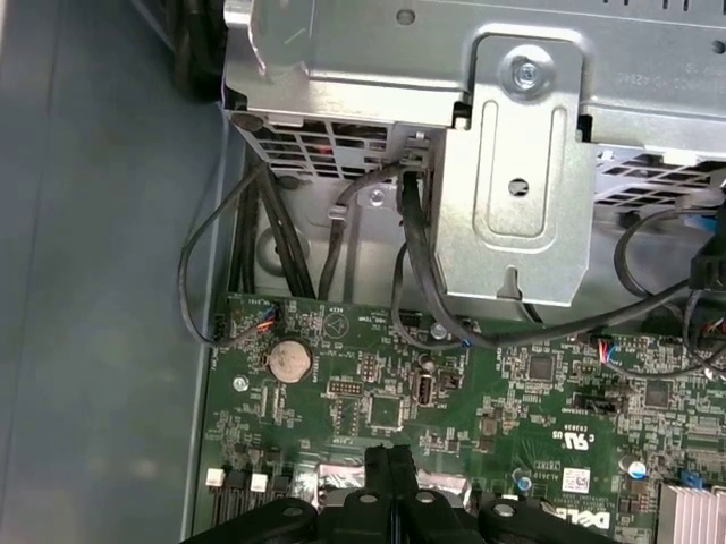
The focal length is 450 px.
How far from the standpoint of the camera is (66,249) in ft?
0.379

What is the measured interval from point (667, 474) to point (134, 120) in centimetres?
27.6

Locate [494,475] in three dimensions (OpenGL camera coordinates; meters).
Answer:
(0.065, -0.097, -0.219)

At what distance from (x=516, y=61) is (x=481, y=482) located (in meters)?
0.186

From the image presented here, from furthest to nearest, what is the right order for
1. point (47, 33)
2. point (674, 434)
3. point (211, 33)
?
point (674, 434), point (211, 33), point (47, 33)

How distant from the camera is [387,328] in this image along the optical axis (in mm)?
222

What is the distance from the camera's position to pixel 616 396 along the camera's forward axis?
219 millimetres

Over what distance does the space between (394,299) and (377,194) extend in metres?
0.056

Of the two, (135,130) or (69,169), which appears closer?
(69,169)

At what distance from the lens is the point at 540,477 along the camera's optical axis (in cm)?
21.9

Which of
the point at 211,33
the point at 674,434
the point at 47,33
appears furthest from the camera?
the point at 674,434

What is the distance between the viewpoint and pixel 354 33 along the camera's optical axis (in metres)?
0.143

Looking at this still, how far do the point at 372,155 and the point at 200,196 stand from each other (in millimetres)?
77

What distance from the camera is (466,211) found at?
14.1 centimetres

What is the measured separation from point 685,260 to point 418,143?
17.2 cm

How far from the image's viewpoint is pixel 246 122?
0.155 meters

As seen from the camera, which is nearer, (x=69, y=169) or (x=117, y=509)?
(x=69, y=169)

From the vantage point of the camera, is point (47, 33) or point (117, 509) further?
point (117, 509)

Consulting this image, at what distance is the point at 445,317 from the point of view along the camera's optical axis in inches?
6.47

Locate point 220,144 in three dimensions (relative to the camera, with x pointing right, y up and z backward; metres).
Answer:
(-0.066, 0.063, -0.213)

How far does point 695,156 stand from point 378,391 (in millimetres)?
158

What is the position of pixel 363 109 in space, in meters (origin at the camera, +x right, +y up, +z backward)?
(0.001, 0.054, -0.144)

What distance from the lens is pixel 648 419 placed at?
0.717ft
